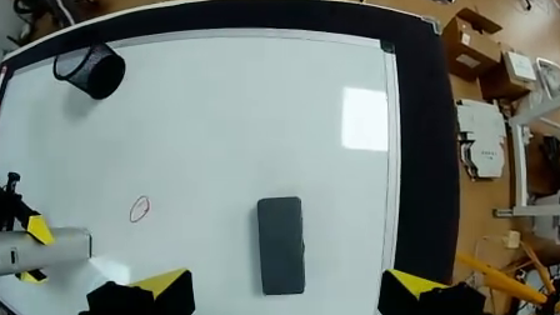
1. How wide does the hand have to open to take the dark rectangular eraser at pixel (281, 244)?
47 millimeters.
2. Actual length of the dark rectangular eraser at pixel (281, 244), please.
109 millimeters.
